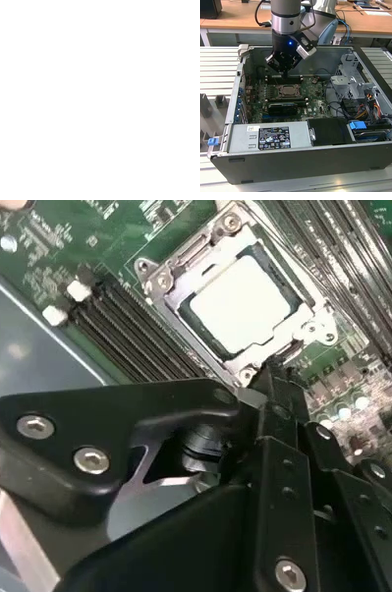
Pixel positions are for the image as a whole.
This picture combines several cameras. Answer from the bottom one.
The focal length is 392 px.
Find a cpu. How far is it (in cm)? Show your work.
Location: (241, 303)
Opposite edges: (211, 333), (272, 282)
Apparent size = √((272 - 211)² + (333 - 282)²) = 80 px
Physical size ≈ 4.3 cm
Distance from the camera = focal length × physical size / apparent size = 392 × 4.3 / 80 = 21.1 cm
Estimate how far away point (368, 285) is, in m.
0.206
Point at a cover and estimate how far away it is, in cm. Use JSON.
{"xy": [308, 320], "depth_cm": 21.5}
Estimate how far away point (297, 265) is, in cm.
20.2
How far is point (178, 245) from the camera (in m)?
0.200
